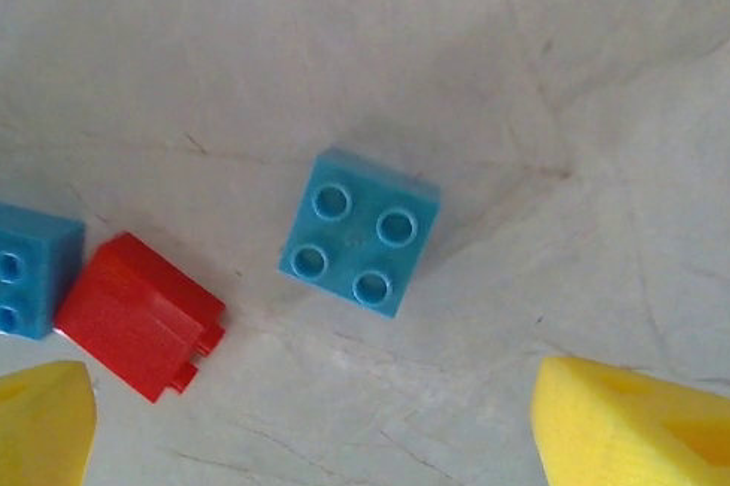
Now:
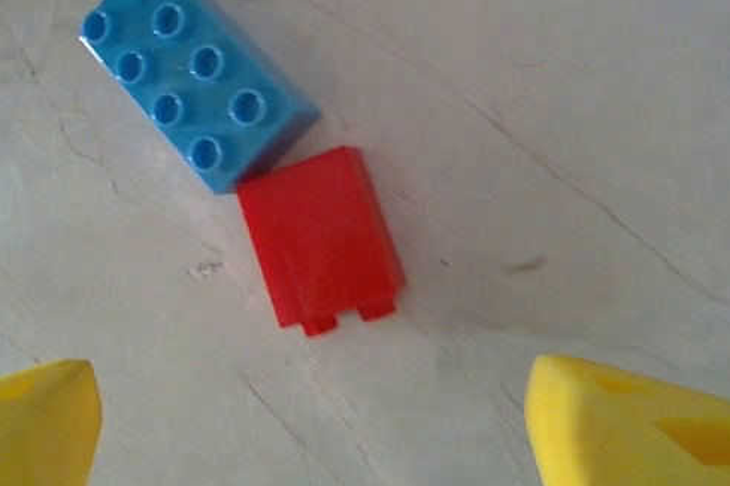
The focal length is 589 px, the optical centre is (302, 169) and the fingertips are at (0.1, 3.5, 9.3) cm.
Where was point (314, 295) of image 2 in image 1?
[162, 359]
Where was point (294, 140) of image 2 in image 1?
[80, 256]
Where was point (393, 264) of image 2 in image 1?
[202, 298]
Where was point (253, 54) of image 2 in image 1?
out of view
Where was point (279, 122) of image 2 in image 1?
[44, 259]
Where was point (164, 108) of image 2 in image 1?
out of view
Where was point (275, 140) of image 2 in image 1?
[52, 273]
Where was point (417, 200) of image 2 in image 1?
[191, 240]
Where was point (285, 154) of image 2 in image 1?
[79, 272]
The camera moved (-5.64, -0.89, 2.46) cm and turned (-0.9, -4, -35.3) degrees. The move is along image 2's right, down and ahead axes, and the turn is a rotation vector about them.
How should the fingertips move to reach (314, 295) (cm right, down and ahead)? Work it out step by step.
In image 1: (162, 359)
Lens distortion: small
With the camera's turn undone = (162, 359) rotated by (0.9, 4, 35.3) degrees = (124, 245)
Parallax in x = 124 - 314 = -190 px
Pixels from centre = 124 - 302 = -178 px
Depth = (focal length * move right - pixels from centre * move ahead) / parallax = (589 * (-5.64) - (-178) * 2.46) / (-190) = (-3321.96 - (-437.88)) / (-190) = -2884.08 / (-190) = 15.2 cm
Right of the camera = (x - centre x) * depth / focal length = (314 - 302) * 15.2 / 589 = 0.3 cm
Down from the camera = (y - centre y) * depth / focal length = (295 - 169) * 15.2 / 589 = 3.3 cm
From the fingertips = (right, down, depth) - fingertips = (0.3, 3.3, 15.2) - (0.1, 3.5, 9.3) = (0.2, -0.2, 5.9) cm
Between the fingers? no
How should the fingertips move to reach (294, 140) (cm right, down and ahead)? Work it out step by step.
In image 1: (80, 256)
Lens distortion: small
With the camera's turn undone = (80, 256) rotated by (0.9, 4, 35.3) degrees = (117, 117)
Parallax in x = 117 - 294 = -177 px
Pixels from centre = 117 - 302 = -185 px
Depth = (focal length * move right - pixels from centre * move ahead) / parallax = (589 * (-5.64) - (-185) * 2.46) / (-177) = (-3321.96 - (-455.1)) / (-177) = -2866.86 / (-177) = 16.2 cm
Right of the camera = (x - centre x) * depth / focal length = (294 - 302) * 16.2 / 589 = -0.2 cm
Down from the camera = (y - centre y) * depth / focal length = (140 - 169) * 16.2 / 589 = -0.8 cm
From the fingertips = (right, down, depth) - fingertips = (-0.2, -0.8, 16.2) - (0.1, 3.5, 9.3) = (-0.3, -4.3, 6.9) cm
Between the fingers? no
